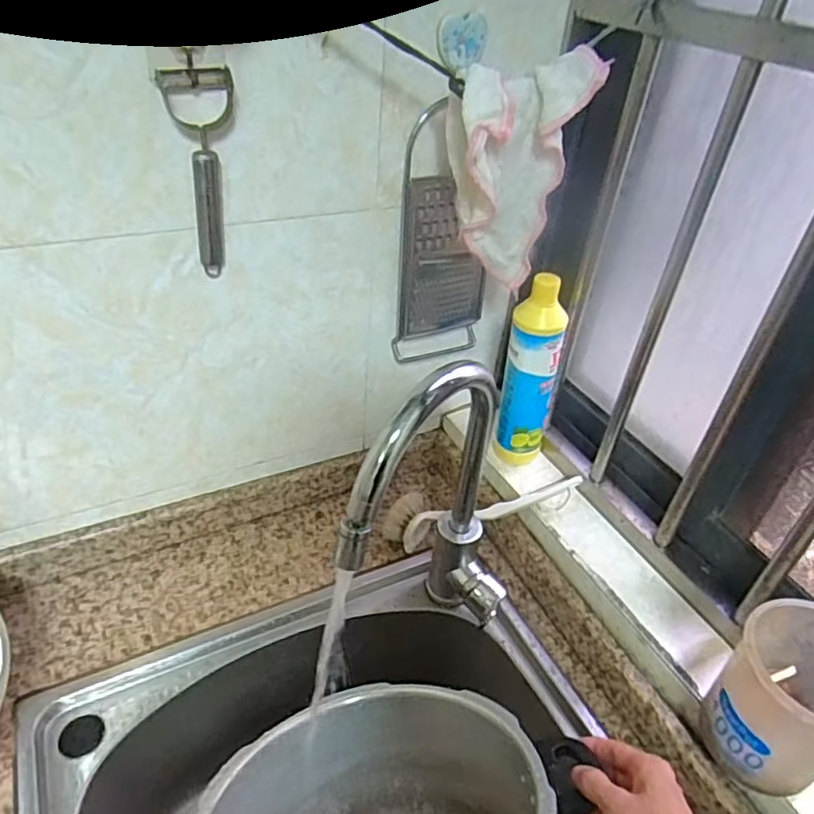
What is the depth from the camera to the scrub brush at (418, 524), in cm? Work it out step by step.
Edges: (401, 546), (581, 476)
Real size across the line of sight ≈ 22.6 cm
Size in the image = √((581 − 401)² + (546 − 476)²) = 193 px
Focal length ≈ 620 px
Distance from the camera = focal length × real size / size in the image = 620 × 22.6 / 193 = 72.6 cm
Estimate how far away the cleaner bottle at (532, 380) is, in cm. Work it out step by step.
Edges: (549, 272), (511, 464)
Real size across the line of sight ≈ 22.2 cm
Size in the image = √((549 − 511)² + (464 − 272)²) = 196 px
Distance from the camera = focal length × real size / size in the image = 620 × 22.2 / 196 = 70.2 cm
